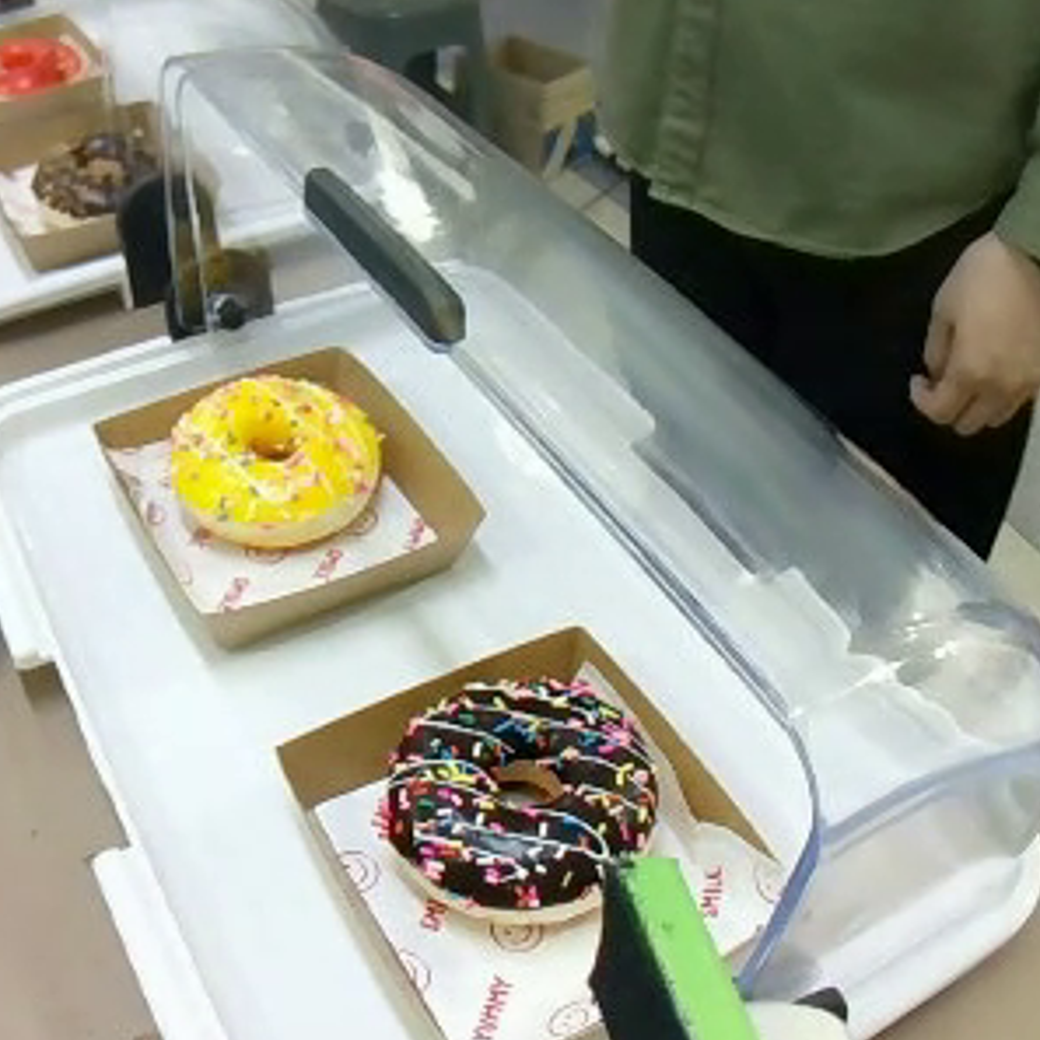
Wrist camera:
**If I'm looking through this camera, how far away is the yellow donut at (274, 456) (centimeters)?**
56.9 centimeters

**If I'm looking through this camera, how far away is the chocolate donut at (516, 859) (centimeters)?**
39.9 centimeters

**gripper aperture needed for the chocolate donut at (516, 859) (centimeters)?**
9.2 centimeters

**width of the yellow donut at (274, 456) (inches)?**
3.6 inches

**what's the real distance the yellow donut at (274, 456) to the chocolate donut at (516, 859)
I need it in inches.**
9.2 inches

